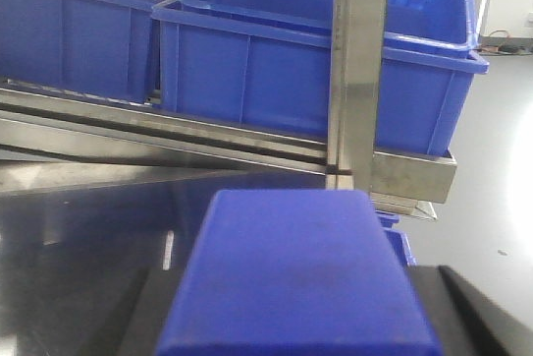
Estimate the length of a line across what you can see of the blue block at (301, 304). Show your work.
Physical span: about 3.9 cm
Edge pixels: (173, 304), (419, 304)
Span in pixels = 419 - 173 = 246 px
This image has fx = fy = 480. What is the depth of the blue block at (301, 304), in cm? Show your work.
Depth = focal length * physical span / span in pixels = 480 * 3.9 / 246 = 7.6 cm
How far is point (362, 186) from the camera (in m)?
0.673
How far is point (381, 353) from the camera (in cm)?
6.8
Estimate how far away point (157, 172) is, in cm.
67.4
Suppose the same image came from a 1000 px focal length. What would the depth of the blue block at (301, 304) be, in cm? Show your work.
Depth = focal length * physical span / span in pixels = 1000 * 3.9 / 246 = 15.9 cm
